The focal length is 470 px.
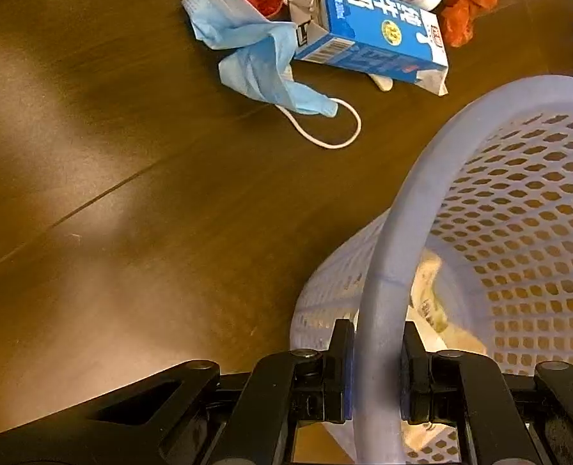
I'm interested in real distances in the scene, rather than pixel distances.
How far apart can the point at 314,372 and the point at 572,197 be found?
18.6 centimetres

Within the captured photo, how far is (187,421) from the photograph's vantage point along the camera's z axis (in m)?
0.071

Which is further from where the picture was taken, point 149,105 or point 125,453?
point 149,105

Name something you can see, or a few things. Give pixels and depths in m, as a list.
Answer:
- worktop (23, 160): 0.230 m

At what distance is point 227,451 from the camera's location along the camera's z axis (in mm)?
61

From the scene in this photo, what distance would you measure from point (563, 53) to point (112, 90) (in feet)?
1.778

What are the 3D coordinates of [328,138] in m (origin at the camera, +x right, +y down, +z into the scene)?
(0.029, -0.066, 0.330)

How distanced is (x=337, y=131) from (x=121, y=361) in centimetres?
21.2

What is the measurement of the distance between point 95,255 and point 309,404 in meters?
0.196

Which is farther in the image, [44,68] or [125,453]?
[44,68]

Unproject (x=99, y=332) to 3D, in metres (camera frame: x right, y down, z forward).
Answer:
(-0.110, 0.057, 0.257)

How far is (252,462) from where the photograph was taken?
0.059m

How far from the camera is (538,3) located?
47.4cm

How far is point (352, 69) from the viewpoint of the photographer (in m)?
0.320

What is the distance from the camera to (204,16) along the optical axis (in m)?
0.255

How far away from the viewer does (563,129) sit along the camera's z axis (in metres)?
0.165

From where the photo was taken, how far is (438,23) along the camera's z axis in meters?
0.360

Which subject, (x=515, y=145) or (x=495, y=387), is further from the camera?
(x=515, y=145)
